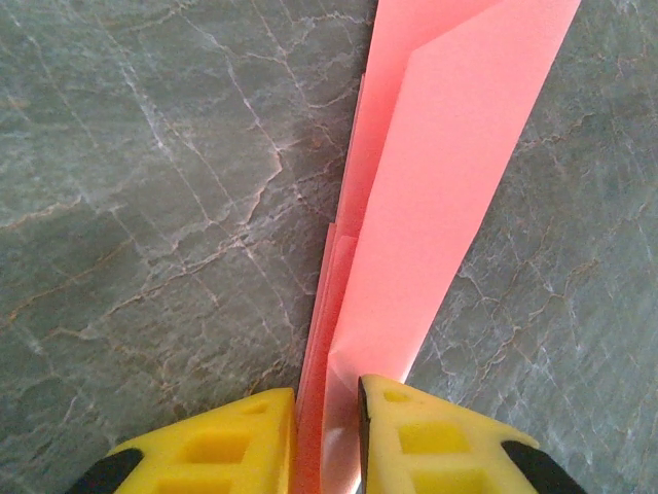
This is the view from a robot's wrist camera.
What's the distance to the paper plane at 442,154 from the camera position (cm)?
That's 10.8 cm.
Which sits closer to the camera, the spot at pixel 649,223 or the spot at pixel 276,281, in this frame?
The spot at pixel 276,281 is closer to the camera.
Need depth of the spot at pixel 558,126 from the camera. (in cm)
Looks like 15.9 cm.
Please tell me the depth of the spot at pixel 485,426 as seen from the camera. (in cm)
That's 6.7 cm.
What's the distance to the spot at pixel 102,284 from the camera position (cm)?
Looks like 7.5 cm.
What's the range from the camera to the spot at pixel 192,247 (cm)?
Estimated at 8.4 cm.
